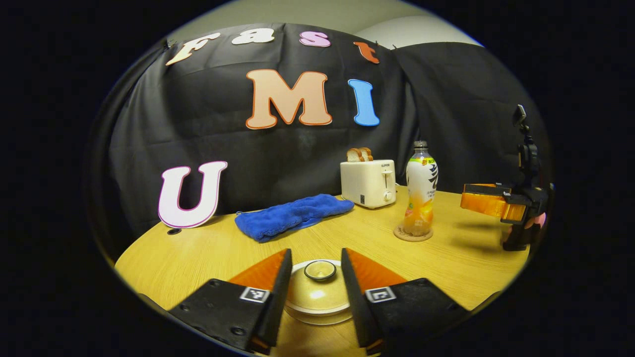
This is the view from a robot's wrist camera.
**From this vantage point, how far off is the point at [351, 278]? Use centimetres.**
Approximately 8.9 centimetres.

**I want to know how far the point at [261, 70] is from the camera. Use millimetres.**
Approximately 493 millimetres.

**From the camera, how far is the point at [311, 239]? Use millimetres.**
Approximately 309 millimetres.

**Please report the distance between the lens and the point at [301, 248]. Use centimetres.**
Approximately 27.6 centimetres.

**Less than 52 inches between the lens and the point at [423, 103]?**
Yes.

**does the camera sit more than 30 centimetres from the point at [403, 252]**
No.

